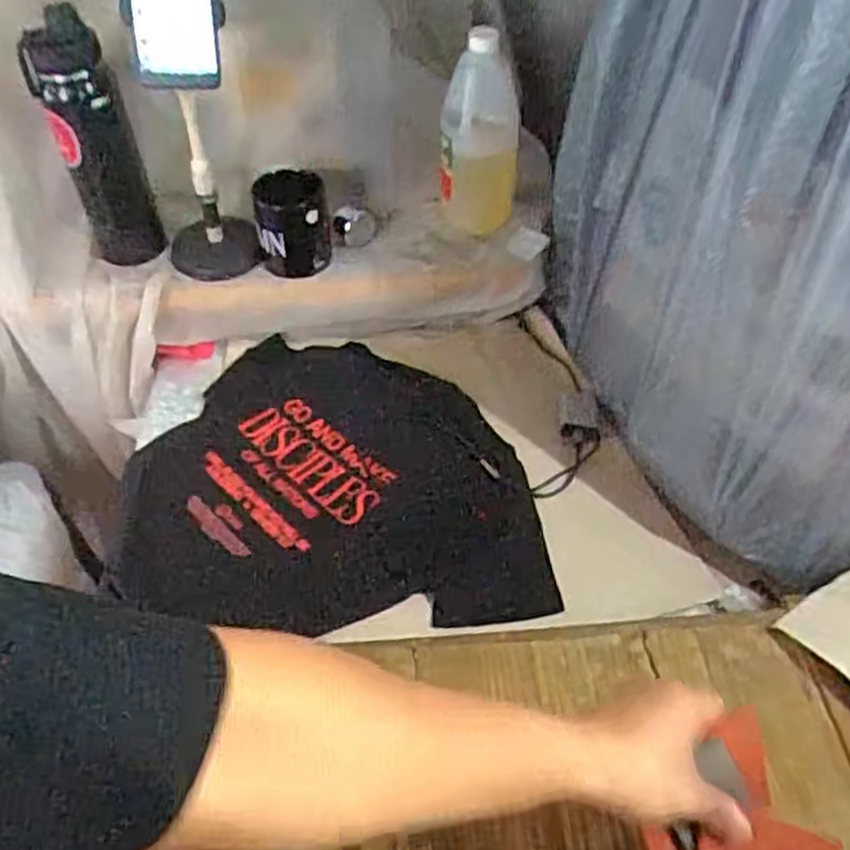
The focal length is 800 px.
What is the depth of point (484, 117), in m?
0.876
